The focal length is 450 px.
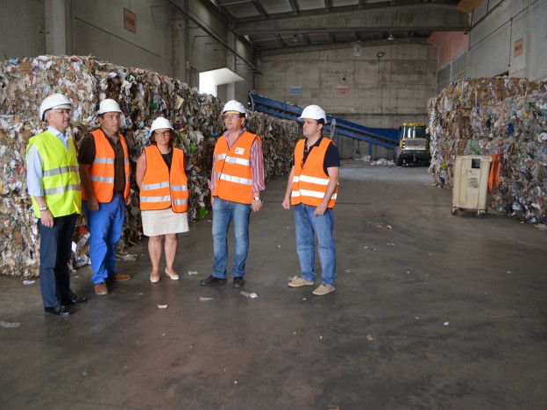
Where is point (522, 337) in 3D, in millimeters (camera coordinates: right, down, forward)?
(1875, 1002, 3345)

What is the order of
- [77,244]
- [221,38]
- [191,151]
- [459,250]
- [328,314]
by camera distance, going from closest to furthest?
[328,314] → [77,244] → [459,250] → [191,151] → [221,38]

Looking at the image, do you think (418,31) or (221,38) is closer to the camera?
(221,38)

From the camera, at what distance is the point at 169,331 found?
11.4ft

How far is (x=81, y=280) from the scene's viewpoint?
15.5 feet

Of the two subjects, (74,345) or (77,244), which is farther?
(77,244)

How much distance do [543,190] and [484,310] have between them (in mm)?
4625

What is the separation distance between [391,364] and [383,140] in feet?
93.5

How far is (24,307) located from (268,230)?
158 inches

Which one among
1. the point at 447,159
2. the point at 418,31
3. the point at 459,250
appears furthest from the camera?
the point at 418,31

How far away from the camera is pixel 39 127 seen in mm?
4785

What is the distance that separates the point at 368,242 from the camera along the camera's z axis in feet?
21.6

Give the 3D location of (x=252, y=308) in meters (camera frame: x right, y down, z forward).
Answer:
(-0.18, 0.92, 3.95)

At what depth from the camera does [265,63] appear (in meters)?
31.5

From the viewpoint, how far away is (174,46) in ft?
60.5

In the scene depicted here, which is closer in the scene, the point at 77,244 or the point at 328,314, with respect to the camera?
the point at 328,314

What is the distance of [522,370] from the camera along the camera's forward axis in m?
2.87

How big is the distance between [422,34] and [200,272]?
29.3m

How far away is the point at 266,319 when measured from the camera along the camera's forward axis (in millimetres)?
3710

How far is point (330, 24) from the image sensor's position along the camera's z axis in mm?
24646

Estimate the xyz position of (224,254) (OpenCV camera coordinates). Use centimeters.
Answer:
(-50, 51, 458)

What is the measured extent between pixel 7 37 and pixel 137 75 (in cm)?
524

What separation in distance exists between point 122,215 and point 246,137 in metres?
1.47
